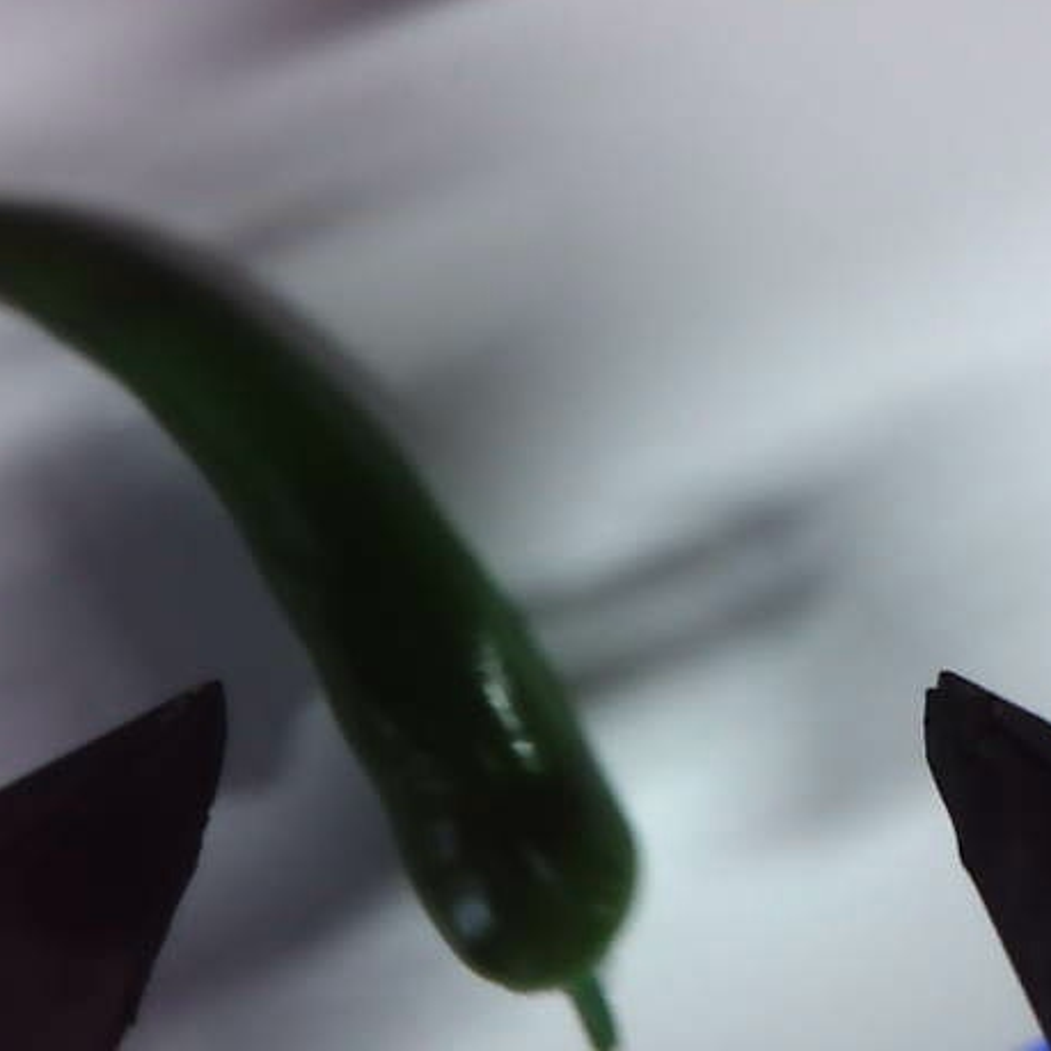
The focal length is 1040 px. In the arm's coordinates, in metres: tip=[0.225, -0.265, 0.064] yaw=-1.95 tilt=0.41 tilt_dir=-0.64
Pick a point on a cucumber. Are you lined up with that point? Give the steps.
Cucumber: pixel (406, 665)
Where the gripper would land: (560, 682)
Error right in the picture ≈ -0.023 m
Error up in the picture ≈ 0.004 m
Picture right, in the arm's axes = (cos(yaw), sin(yaw)) = (cos(-1.95), sin(-1.95)) = (-0.370, -0.929)
Picture up, in the arm's axes = (-sin(yaw), cos(yaw)) = (0.929, -0.370)
Move = error right · picture right + error up · picture up = -0.023 · (-0.370, -0.929) + 0.004 · (0.929, -0.370) = (0.012, 0.020) m
Goal = tip + move = (0.225, -0.265) + (0.012, 0.020) = (0.237, -0.245) m
Length of the move = √(0.012² + 0.020²) = 0.023 m
Lined up (within 0.02 m)? 0.023 ≥ 0.02, so no
